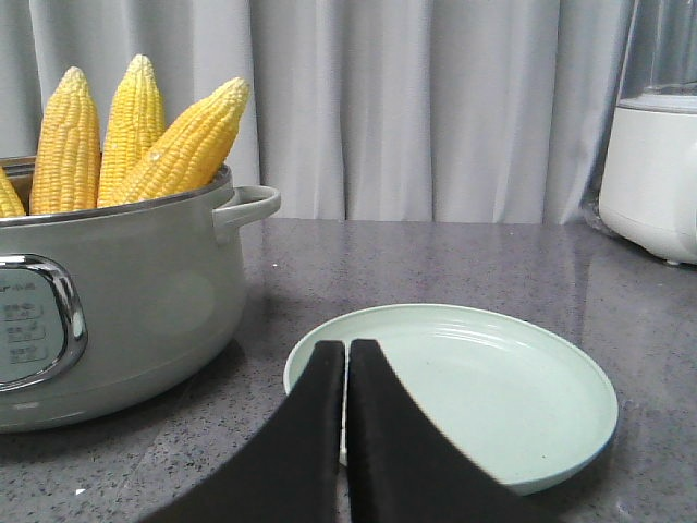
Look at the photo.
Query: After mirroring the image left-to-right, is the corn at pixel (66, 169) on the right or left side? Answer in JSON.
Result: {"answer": "right"}
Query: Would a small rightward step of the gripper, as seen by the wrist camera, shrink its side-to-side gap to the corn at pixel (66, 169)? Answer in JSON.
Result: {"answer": "no"}
